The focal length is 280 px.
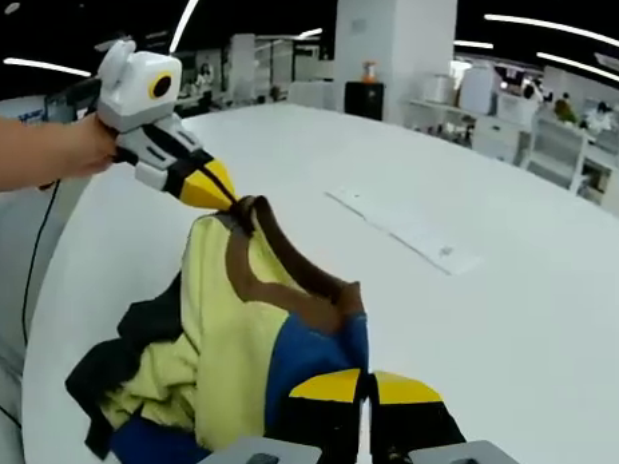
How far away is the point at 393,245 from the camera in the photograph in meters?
0.370

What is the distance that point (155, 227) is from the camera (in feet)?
1.448

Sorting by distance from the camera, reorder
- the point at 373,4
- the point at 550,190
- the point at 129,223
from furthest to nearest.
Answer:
the point at 373,4
the point at 550,190
the point at 129,223

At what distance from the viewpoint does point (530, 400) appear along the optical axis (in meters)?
0.155

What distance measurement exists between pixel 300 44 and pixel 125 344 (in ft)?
21.323

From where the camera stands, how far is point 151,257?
370 millimetres

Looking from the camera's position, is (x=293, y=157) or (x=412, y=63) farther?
(x=412, y=63)

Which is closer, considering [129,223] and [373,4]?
[129,223]

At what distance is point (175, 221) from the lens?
0.456 meters

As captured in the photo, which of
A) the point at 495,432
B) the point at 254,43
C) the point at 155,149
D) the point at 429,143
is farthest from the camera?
the point at 254,43

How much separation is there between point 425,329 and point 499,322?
0.279 feet

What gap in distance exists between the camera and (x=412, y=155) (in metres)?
0.721

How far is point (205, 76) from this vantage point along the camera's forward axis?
475.9 centimetres

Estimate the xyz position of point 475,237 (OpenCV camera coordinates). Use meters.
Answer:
(0.247, 0.007, 0.373)

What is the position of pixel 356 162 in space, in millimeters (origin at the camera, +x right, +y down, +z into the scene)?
(110, -169, 664)

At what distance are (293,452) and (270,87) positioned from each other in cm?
640.8

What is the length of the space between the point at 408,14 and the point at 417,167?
103.84 inches

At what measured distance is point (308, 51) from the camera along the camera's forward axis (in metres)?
5.269

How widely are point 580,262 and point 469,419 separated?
350mm

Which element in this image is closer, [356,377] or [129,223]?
[356,377]

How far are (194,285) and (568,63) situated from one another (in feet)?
23.015

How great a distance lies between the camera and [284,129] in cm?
105.5

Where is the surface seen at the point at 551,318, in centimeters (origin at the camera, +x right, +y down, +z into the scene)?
(27.0, 10.0, 22.3)
